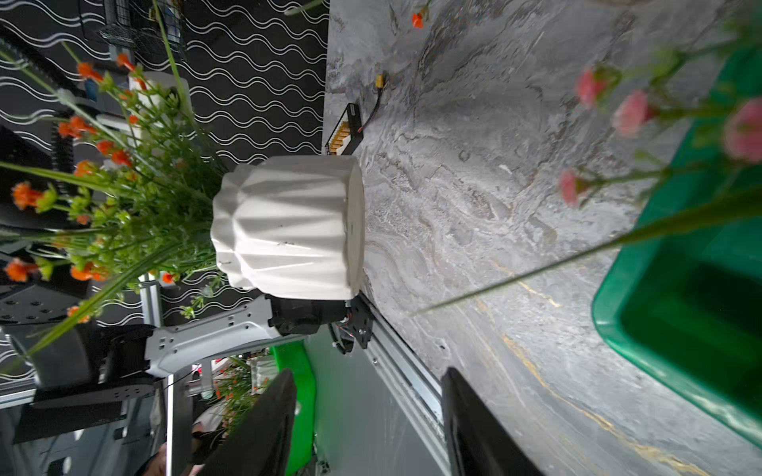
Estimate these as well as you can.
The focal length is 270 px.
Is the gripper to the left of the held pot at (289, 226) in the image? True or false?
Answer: False.
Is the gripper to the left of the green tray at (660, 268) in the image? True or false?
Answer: True.
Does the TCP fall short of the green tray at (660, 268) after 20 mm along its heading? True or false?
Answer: True.
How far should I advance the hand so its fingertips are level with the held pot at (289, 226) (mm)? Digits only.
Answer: 64
